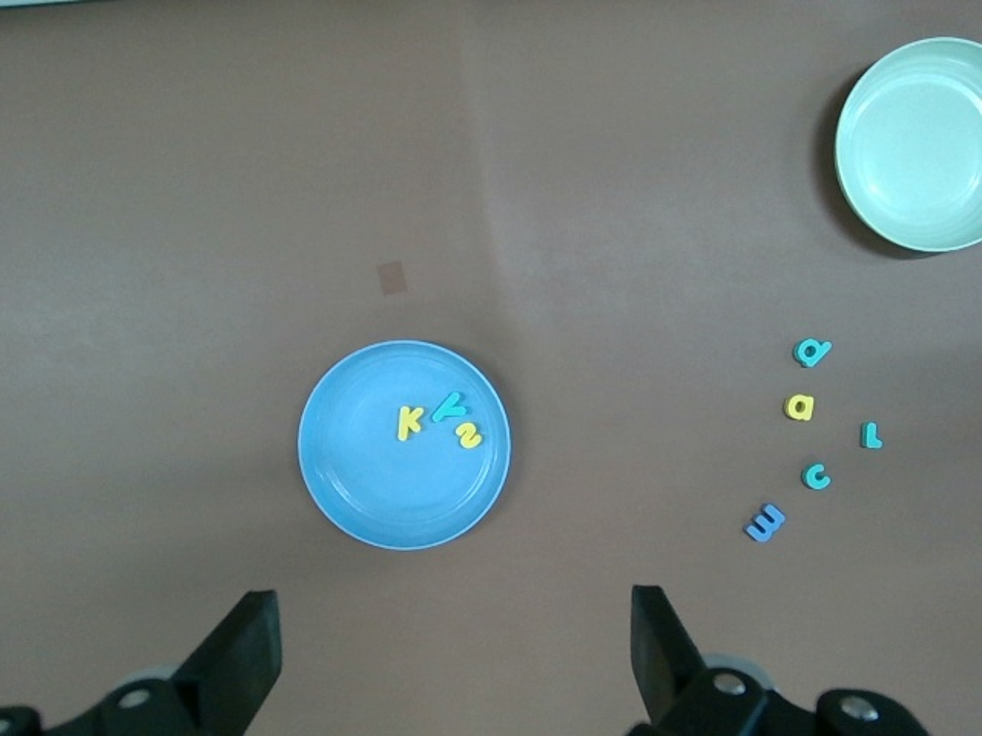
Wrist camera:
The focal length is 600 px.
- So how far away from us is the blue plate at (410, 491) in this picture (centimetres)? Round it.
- Roughly 58 centimetres.
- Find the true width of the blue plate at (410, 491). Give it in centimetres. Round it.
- Roughly 20 centimetres.
